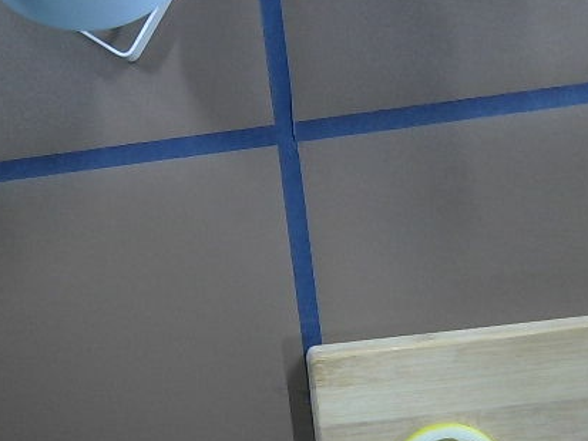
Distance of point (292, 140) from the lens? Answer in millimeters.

322

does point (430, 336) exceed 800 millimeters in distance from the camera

no

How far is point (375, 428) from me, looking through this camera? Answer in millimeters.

303

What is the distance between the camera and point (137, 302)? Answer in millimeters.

315

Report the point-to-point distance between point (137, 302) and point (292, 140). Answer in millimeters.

108

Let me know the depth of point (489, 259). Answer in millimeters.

323

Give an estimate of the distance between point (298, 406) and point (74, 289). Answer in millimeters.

122

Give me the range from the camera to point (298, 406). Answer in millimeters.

316

